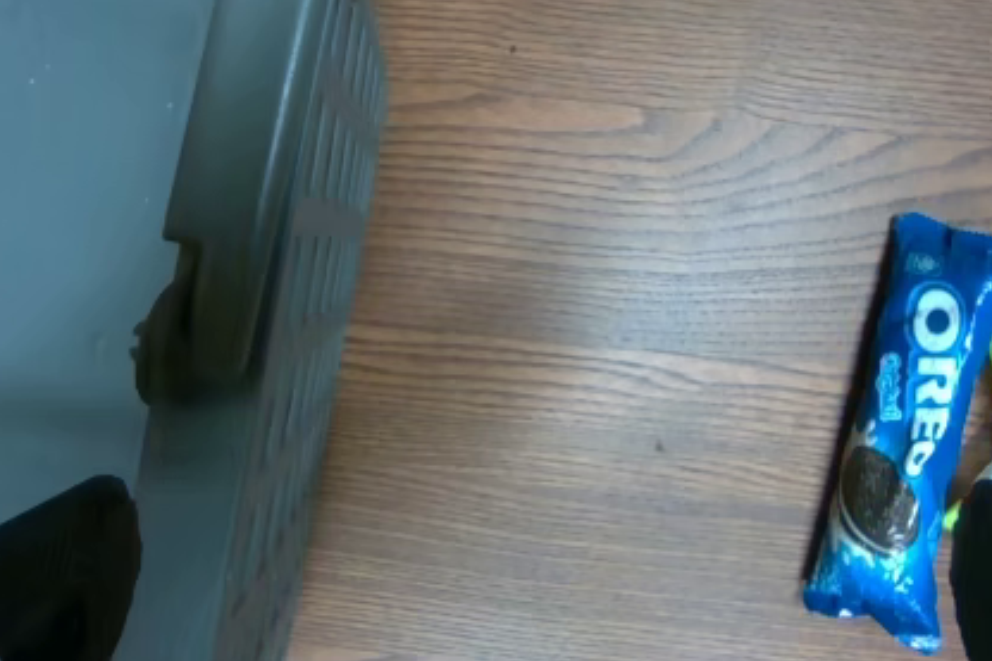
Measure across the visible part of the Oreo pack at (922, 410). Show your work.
True span ≈ 18.7 cm
Opposite edges: (872, 614), (967, 232)
Span in pixels = sqrt((967 - 872)^2 + (614 - 232)^2) = 394 px
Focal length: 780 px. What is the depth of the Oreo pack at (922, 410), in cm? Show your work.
Depth = focal length * true span / span in pixels = 780 * 18.7 / 394 = 37.0 cm
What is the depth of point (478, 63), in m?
0.39
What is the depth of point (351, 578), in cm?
38.2
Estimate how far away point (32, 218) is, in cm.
37.9
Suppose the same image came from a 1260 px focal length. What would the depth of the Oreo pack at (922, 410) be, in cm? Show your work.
Depth = focal length * true span / span in pixels = 1260 * 18.7 / 394 = 59.8 cm
